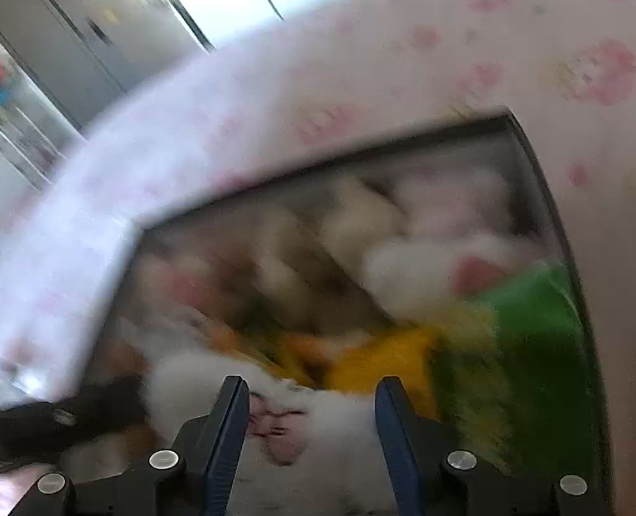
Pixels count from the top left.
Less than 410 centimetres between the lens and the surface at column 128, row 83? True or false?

true

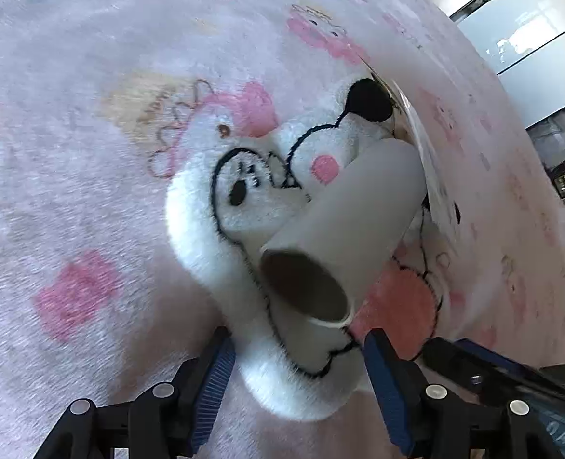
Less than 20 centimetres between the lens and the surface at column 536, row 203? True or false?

false

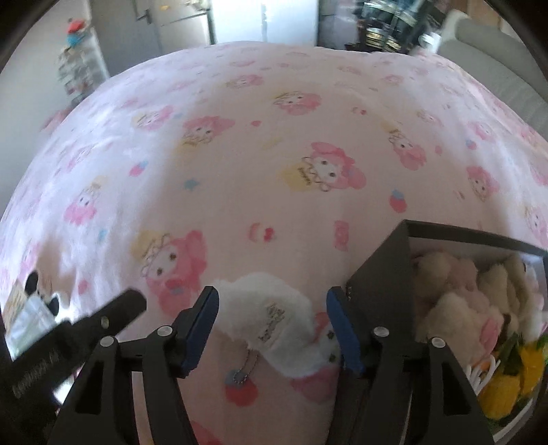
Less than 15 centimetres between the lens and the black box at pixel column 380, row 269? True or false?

true

